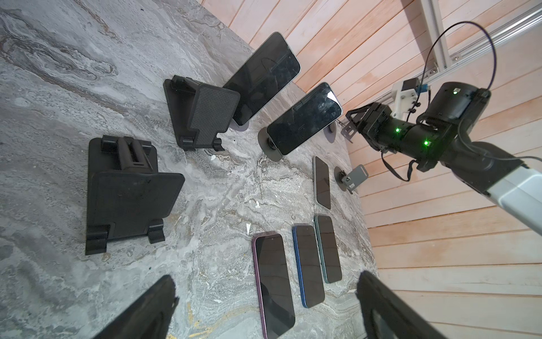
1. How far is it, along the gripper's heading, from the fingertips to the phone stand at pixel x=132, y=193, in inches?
3.3 inches.
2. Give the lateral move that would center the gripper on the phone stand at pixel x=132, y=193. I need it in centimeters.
11.6 centimeters left.
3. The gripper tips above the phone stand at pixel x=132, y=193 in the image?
No.
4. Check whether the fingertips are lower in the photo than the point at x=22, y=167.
Yes.
